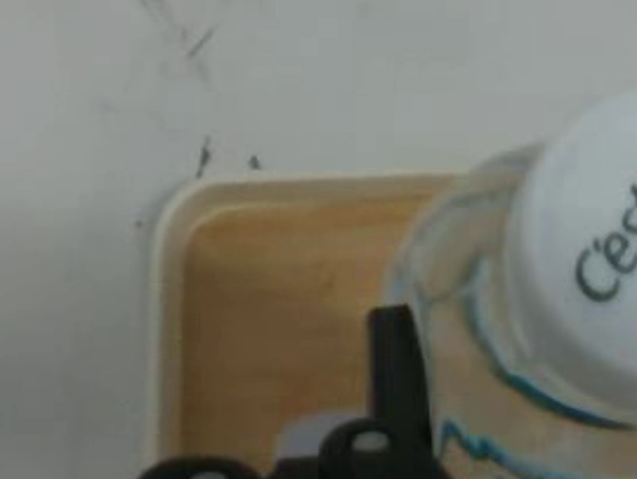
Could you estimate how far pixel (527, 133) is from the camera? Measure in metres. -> 0.428 m.
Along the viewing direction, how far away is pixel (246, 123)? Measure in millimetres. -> 435 mm.
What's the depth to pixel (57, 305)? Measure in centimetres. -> 42.8 cm.
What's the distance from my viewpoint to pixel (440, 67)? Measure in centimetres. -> 43.4 cm.
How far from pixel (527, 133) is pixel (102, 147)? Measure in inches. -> 5.1 in.
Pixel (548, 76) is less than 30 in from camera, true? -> Yes.
